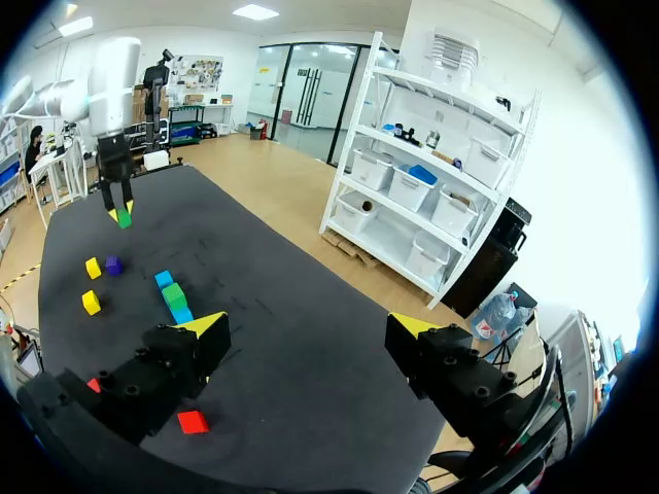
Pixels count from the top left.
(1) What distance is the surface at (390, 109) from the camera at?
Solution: The camera is 153 centimetres from the surface at (390, 109).
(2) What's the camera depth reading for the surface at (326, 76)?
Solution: About 283 centimetres from the camera.
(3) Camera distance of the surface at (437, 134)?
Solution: Looks like 115 centimetres.
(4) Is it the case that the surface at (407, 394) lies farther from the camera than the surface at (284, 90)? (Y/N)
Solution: N
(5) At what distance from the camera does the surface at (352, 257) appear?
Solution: I'd estimate 172 centimetres.
